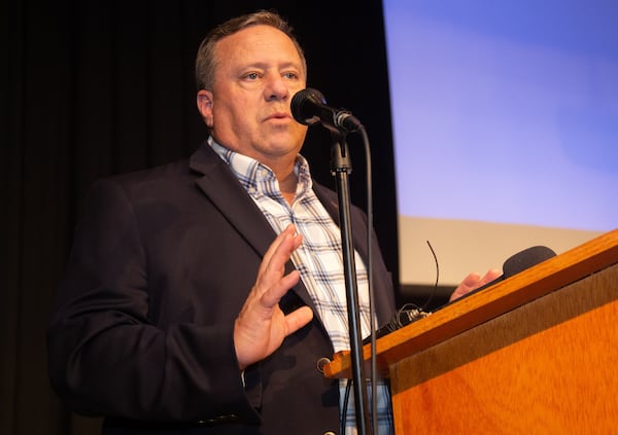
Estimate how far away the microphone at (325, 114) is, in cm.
170.8
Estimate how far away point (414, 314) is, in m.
1.647
